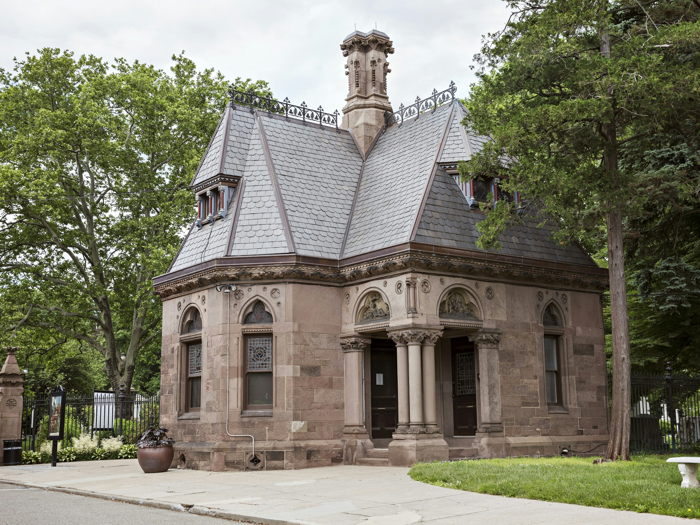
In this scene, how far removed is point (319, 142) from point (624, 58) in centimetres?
1083

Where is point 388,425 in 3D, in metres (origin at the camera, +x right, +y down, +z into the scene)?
(1.10, 4.58, 21.04)

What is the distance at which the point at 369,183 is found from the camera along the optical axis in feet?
75.7

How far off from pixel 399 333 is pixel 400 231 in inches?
105

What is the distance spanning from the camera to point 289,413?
18879 millimetres

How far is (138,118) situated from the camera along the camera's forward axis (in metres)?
33.0

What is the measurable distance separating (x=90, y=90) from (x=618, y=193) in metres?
23.6

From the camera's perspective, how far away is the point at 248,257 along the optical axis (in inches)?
768

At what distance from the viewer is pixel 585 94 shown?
1645 centimetres

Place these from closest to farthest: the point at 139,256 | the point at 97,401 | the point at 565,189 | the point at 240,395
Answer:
the point at 565,189 < the point at 240,395 < the point at 97,401 < the point at 139,256

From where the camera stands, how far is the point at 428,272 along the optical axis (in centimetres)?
1873

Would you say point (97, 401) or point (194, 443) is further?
point (97, 401)

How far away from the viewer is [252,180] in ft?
71.0

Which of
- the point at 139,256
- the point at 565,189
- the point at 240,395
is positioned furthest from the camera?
the point at 139,256

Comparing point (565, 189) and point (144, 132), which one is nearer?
point (565, 189)

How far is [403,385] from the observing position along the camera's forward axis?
18532 millimetres

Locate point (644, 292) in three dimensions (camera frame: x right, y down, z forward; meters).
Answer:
(9.18, 0.94, 23.23)

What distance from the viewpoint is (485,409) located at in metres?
19.1

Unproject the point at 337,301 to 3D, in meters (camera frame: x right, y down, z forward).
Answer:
(-0.33, 1.07, 20.33)

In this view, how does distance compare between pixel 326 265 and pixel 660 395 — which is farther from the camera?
pixel 660 395

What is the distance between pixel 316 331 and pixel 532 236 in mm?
6827

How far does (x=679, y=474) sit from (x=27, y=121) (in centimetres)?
2932

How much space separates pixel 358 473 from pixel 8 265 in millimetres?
21970
